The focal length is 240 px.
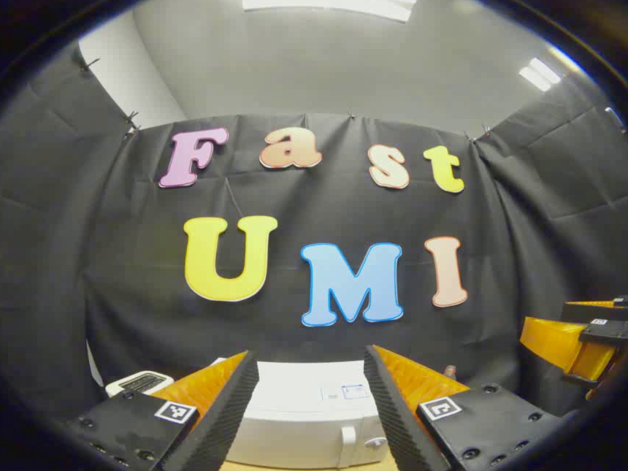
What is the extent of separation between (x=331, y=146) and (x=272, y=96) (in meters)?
1.736

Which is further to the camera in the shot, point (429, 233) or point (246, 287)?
point (429, 233)

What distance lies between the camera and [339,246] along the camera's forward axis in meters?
0.816

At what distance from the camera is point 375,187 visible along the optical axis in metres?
0.922

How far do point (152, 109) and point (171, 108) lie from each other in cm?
40.0

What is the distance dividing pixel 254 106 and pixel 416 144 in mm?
1965

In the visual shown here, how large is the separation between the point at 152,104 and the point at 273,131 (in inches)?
70.53

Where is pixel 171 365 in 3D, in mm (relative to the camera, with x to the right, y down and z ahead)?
(-501, 513, 583)

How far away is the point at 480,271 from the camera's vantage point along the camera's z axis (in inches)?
31.52

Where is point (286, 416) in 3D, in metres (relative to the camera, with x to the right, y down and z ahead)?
(-0.044, 0.348, 0.280)

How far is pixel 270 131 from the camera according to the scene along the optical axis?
3.293 ft

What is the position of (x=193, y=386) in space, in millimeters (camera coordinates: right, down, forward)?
(-63, 90, 86)

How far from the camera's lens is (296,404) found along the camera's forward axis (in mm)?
327

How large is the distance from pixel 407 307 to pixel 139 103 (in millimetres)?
2667

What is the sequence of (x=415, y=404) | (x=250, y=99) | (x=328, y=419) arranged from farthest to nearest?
(x=250, y=99), (x=328, y=419), (x=415, y=404)

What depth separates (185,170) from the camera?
0.877m

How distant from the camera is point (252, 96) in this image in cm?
205.4

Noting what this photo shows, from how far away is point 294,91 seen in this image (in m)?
2.002

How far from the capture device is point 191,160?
2.955ft

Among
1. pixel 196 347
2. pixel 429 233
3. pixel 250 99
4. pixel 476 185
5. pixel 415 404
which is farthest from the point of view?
pixel 250 99

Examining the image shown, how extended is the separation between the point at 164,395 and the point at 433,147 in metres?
1.389

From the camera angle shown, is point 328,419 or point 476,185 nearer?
point 328,419

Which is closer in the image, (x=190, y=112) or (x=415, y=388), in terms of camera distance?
(x=415, y=388)
